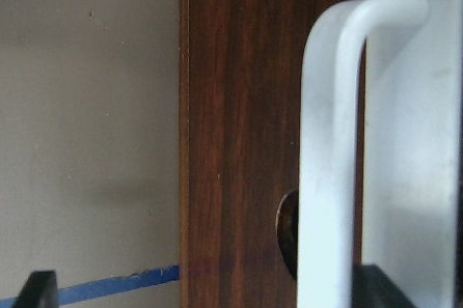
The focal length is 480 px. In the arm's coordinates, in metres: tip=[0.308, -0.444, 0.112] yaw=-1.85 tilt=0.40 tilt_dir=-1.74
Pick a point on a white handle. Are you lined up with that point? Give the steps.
White handle: pixel (409, 17)
Where the gripper would land: (105, 196)
Error right in the picture ≈ 0.035 m
Error up in the picture ≈ 0.081 m
Picture right, in the arm's axes = (cos(yaw), sin(yaw)) = (cos(-1.85), sin(-1.85)) = (-0.276, -0.961)
Picture up, in the arm's axes = (-sin(yaw), cos(yaw)) = (0.961, -0.276)
Move = error right × picture right + error up × picture up = 0.035 × (-0.276, -0.961) + 0.081 × (0.961, -0.276) = (0.068, -0.056) m
Target = tip + move = (0.308, -0.444) + (0.068, -0.056) = (0.376, -0.500) m
Distance to move = √(0.068² + (-0.056)²) = 0.088 m
Lined up (within 0.02 m)? 0.088 ≥ 0.02, so no
